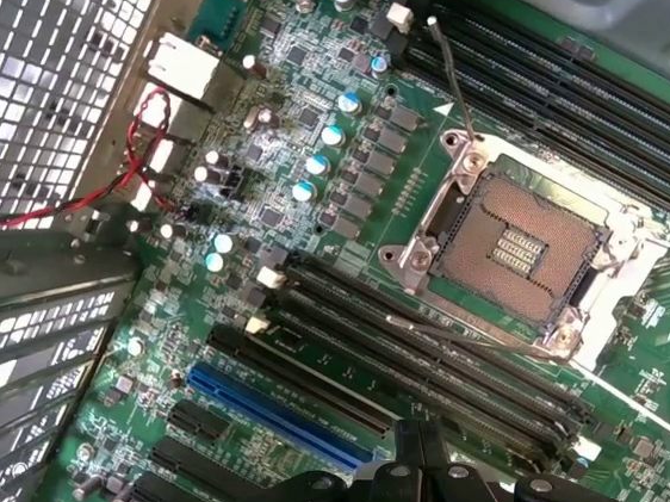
The distance of the blue connector located at [211, 382] from the square metal processor socket located at [516, 249] is about 14.6 cm.
In reality, the square metal processor socket located at [516, 249] is 5.9 cm wide.
